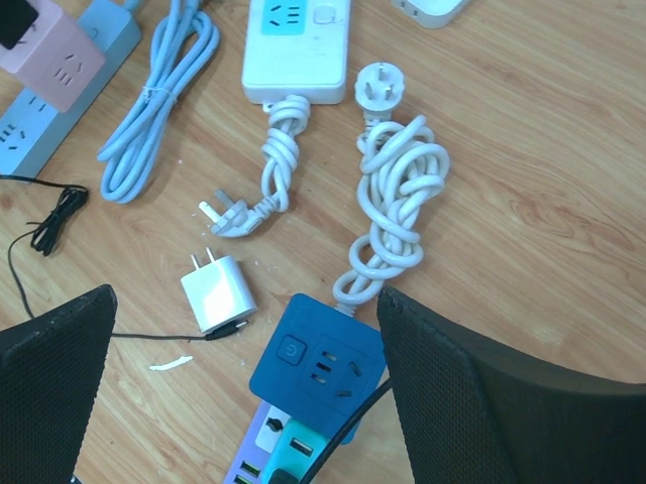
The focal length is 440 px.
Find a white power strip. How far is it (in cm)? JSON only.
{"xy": [297, 34], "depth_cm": 33.1}
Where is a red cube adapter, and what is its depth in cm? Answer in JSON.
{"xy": [54, 59], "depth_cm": 31.6}
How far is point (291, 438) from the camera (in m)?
0.23
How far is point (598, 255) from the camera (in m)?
0.29
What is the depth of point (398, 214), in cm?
28.6
